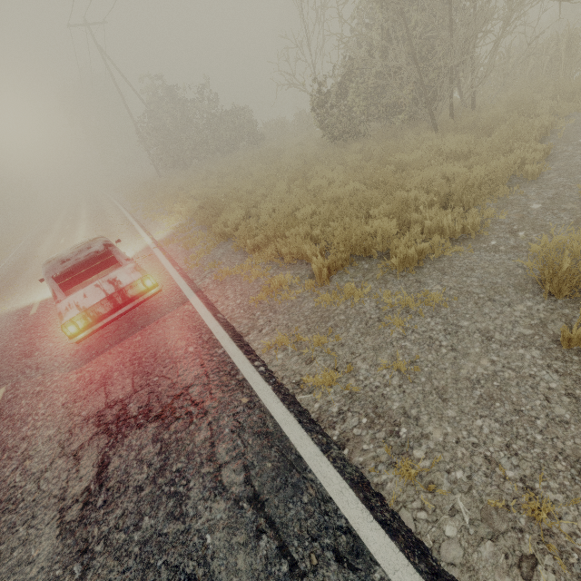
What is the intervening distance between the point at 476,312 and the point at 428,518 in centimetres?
243

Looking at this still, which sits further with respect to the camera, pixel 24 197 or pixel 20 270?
pixel 24 197

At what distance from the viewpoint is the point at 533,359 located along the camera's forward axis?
296 centimetres

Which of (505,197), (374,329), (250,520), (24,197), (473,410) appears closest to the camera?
(250,520)

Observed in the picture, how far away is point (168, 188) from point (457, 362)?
779 inches

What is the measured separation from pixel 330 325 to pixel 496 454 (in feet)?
7.69

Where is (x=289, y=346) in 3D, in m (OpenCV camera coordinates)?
(-0.02, 0.81, 4.20)

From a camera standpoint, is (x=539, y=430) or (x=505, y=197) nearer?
(x=539, y=430)

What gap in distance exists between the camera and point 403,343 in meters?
3.62

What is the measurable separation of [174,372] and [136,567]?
86.0 inches

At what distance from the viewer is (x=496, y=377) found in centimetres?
293

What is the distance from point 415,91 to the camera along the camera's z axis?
37.6ft

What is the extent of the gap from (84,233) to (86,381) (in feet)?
47.5

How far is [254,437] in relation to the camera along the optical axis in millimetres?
3033

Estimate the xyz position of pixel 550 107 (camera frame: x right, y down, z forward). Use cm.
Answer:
(834, -586, 931)

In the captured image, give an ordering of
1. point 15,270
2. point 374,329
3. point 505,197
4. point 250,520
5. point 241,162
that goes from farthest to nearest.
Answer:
point 241,162 > point 15,270 > point 505,197 > point 374,329 > point 250,520

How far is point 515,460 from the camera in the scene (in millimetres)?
2348

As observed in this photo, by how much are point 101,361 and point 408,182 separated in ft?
24.6

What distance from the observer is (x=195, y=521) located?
8.26 ft

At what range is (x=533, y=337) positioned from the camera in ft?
10.3

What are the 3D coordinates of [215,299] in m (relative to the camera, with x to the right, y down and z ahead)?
(-1.53, 0.18, 5.93)

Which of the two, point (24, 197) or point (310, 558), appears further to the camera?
point (24, 197)

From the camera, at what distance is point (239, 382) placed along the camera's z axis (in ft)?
12.2
